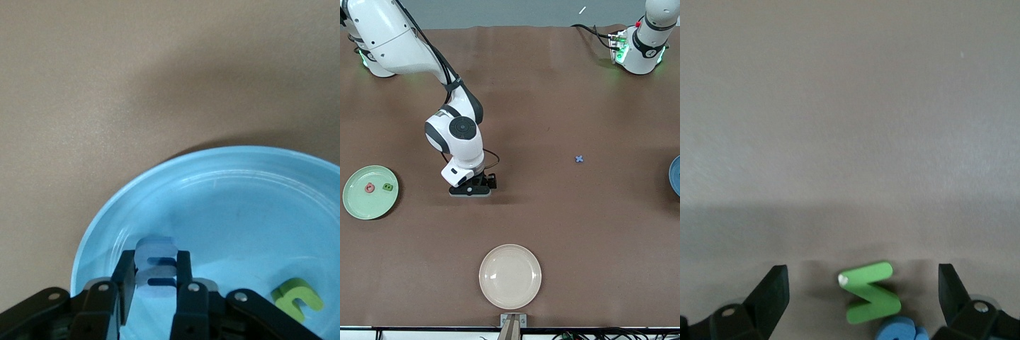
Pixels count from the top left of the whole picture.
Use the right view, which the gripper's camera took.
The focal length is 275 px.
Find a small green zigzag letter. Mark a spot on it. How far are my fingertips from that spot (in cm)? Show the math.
Where the fingertips would meet: pixel (863, 270), depth ≈ 16.4 cm
Small green zigzag letter: pixel (869, 292), depth ≈ 15.7 cm
Forward = object depth − fingertip depth = 15.7 − 16.4 = -0.7 cm
Right of the fingertips ≈ 0.4 cm
Down from the fingertips ≈ 1.0 cm
Distance = √(forward² + right² + down²) = √((-0.7)² + 0.4² + 1.0²) = 1.3 cm
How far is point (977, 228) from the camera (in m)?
0.169
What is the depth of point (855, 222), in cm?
16.8
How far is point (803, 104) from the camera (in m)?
0.174
